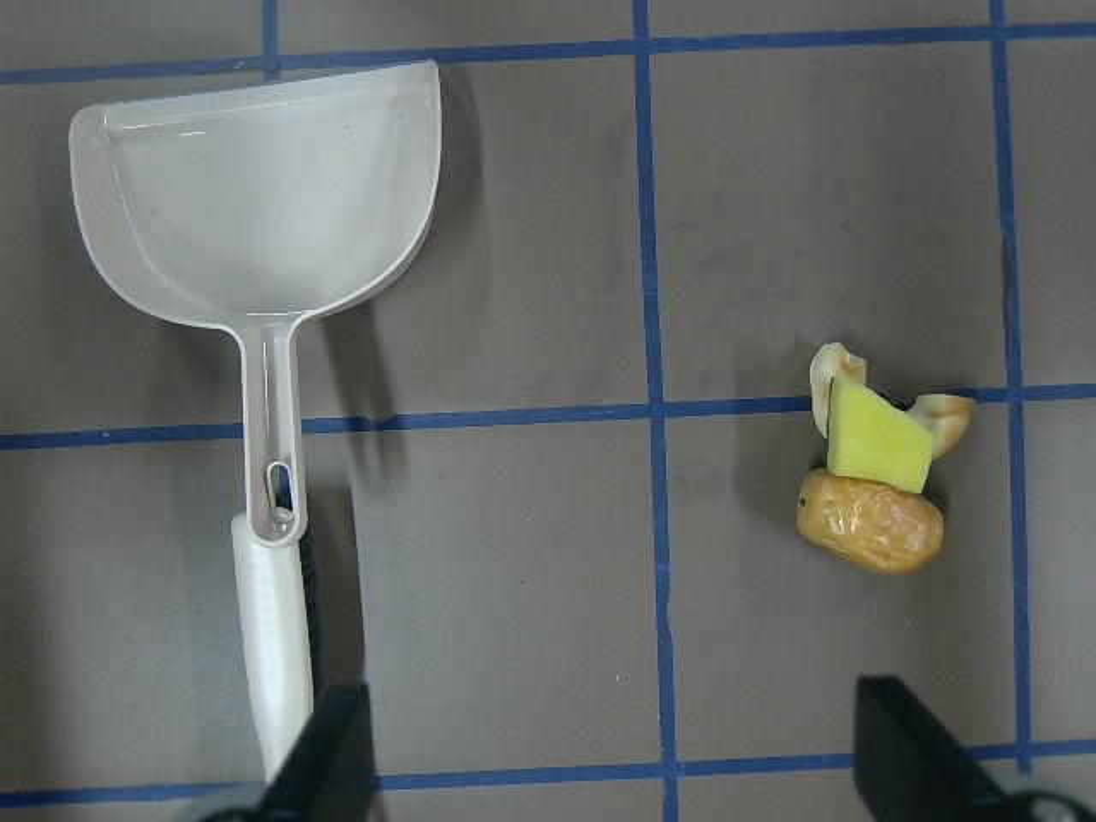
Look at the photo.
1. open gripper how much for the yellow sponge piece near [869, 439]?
~6.0 centimeters.
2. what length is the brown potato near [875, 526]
~8.8 centimeters.
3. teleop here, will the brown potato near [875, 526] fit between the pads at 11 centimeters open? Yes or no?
Yes.
